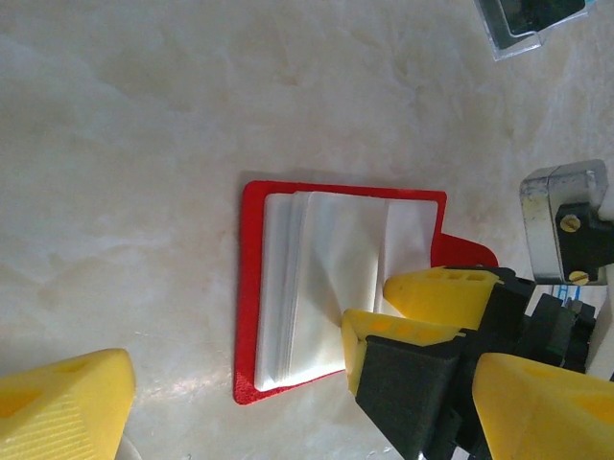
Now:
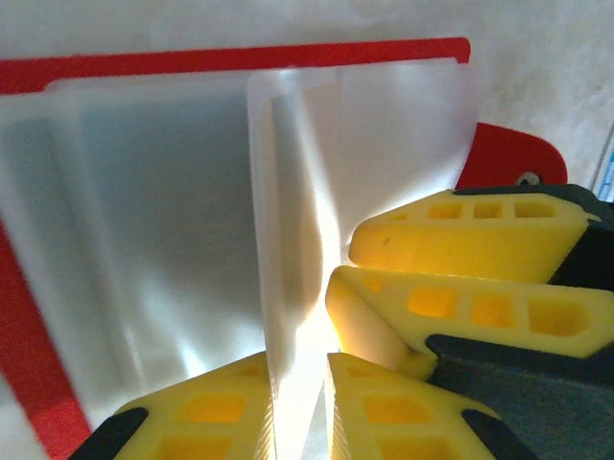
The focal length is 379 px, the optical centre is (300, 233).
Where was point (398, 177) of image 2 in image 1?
[412, 257]
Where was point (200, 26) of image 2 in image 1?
[331, 177]
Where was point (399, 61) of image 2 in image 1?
[412, 196]
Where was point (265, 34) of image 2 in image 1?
[354, 181]
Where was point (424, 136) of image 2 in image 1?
[426, 236]
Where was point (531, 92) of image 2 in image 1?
[491, 218]
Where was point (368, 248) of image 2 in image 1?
[398, 290]
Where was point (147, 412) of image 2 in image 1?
on the gripper
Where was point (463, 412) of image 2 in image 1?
on the gripper
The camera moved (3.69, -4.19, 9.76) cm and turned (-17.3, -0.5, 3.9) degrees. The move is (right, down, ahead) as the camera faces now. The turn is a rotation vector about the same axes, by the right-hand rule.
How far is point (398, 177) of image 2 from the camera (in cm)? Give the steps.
Same point in image 1: (412, 257)
Lens distortion: small
Corrected for the turn = (412, 257) rotated by (17.3, 0.5, -3.9) degrees = (416, 133)
Shift in y = 133 - 177 = -44 px
Pixels from centre = 133 - 233 = -100 px
Depth = (focal length * move down - pixels from centre * move ahead) / shift = (379 * (-4.19) - (-100) * 9.76) / (-44) = (-1588.01 - (-976)) / (-44) = -612.01 / (-44) = 13.9 cm
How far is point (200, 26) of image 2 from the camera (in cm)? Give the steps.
Same point in image 1: (331, 177)
Lens distortion: small
Corrected for the turn = (331, 177) rotated by (17.3, 0.5, -3.9) degrees = (329, 48)
Shift in x = 329 - 200 = 129 px
Pixels from centre = 329 - 300 = 29 px
Depth = (focal length * move right - pixels from centre * move ahead) / shift = (379 * 3.69 - 29 * 9.76) / 129 = (1398.51 - 283.04) / 129 = 1115.47 / 129 = 8.6 cm
